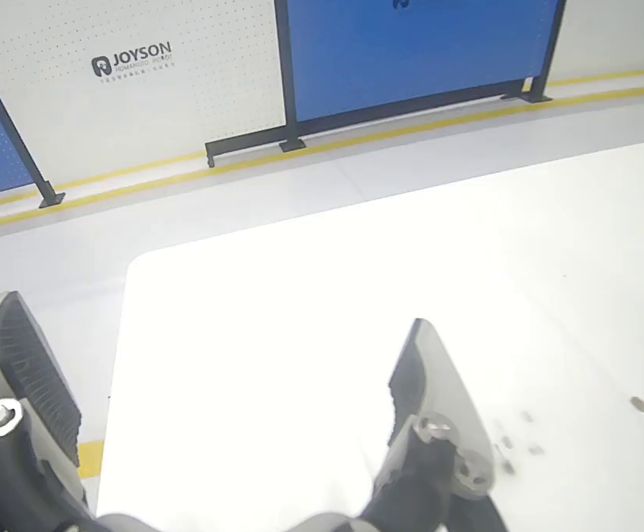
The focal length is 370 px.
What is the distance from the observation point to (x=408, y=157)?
204.5cm

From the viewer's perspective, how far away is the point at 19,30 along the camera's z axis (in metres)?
1.440

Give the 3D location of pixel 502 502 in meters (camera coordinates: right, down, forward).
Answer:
(0.118, 0.153, 0.250)

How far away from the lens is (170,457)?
260 millimetres

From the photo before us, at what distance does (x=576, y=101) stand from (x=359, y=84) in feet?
4.243

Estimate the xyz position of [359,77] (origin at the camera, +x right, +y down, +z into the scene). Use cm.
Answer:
(18.6, -97.6, 209.2)

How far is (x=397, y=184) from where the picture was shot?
1866 mm

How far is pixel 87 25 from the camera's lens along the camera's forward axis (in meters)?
1.532

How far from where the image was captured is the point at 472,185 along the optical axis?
0.569 m

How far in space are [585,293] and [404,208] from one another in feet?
0.721

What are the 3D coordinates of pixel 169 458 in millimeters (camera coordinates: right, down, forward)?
(-116, 151, 259)

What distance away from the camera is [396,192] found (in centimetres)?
181.2

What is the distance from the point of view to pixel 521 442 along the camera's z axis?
28.2cm

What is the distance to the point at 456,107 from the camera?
2.435 m

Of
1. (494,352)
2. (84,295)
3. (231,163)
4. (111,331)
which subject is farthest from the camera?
(231,163)

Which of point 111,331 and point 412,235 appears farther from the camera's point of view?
point 111,331

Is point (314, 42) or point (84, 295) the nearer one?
point (84, 295)

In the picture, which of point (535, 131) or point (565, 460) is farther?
point (535, 131)

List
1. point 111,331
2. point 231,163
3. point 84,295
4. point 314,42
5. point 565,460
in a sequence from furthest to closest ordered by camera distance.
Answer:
point 231,163
point 314,42
point 84,295
point 111,331
point 565,460

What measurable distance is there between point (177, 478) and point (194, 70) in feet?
6.509

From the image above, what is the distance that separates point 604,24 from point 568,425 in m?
2.821

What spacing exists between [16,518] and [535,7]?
2.723 metres

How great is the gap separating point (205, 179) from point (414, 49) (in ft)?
4.124
